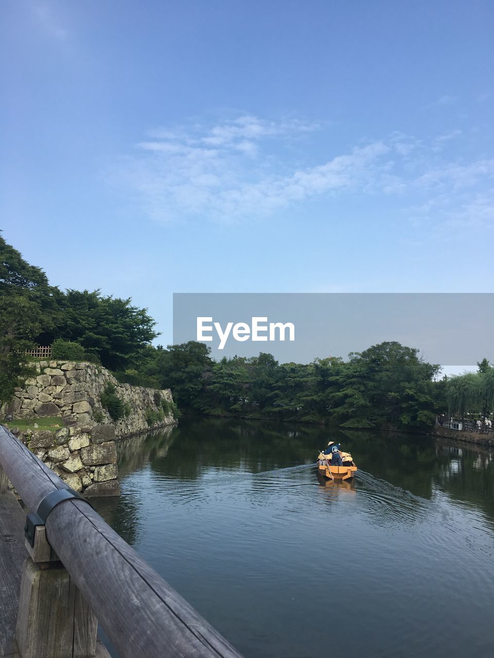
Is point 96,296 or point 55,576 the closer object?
point 55,576

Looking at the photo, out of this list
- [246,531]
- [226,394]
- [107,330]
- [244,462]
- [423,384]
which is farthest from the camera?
[226,394]

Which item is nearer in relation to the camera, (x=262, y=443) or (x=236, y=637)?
(x=236, y=637)

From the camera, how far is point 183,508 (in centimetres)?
1216

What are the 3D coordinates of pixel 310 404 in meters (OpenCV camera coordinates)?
(6.46, 7.66, 50.88)

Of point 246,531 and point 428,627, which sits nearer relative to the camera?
point 428,627

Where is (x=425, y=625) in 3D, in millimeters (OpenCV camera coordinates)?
(2452, 4086, 6887)

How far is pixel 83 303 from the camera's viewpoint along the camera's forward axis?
29.6 m

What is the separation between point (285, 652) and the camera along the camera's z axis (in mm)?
5957

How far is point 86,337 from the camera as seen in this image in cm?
2797

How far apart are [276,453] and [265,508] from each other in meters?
11.4

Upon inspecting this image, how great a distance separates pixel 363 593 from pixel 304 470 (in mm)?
11014

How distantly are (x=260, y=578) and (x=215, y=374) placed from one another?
48.9m

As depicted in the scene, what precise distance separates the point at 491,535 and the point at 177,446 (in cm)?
1625

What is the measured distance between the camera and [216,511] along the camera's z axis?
39.7 feet

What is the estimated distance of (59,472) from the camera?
1180cm

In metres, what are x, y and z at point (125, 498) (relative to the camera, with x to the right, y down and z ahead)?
(-3.09, 4.30, 12.71)

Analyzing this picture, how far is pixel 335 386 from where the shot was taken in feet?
161

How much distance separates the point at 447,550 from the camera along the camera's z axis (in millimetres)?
10141

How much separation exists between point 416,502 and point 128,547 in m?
14.1

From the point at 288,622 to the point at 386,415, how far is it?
4059 centimetres

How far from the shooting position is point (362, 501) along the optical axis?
46.2 feet

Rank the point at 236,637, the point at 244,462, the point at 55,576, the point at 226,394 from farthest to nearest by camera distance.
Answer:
the point at 226,394
the point at 244,462
the point at 236,637
the point at 55,576
